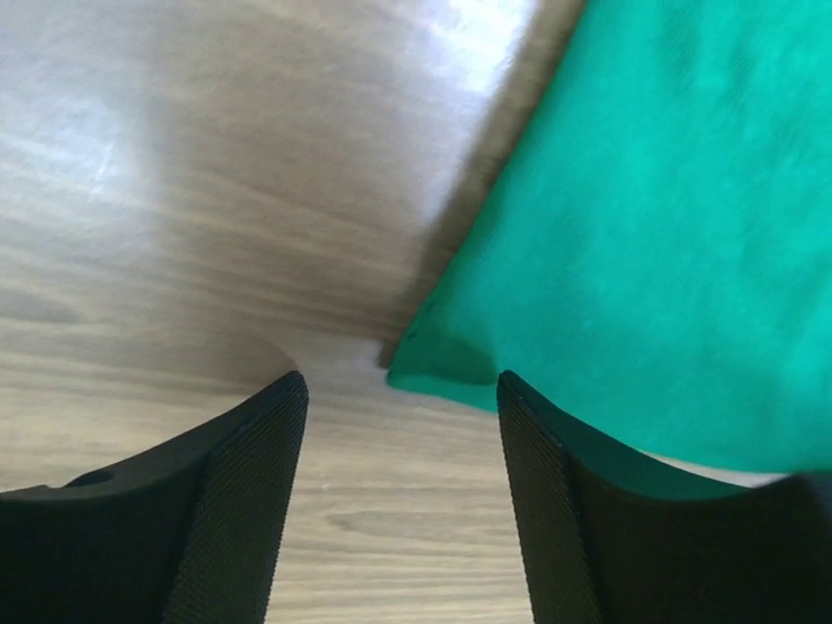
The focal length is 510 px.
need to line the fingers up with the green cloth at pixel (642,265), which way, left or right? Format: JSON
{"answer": "right"}
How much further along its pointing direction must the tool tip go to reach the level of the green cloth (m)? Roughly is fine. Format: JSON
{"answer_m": 0.03}
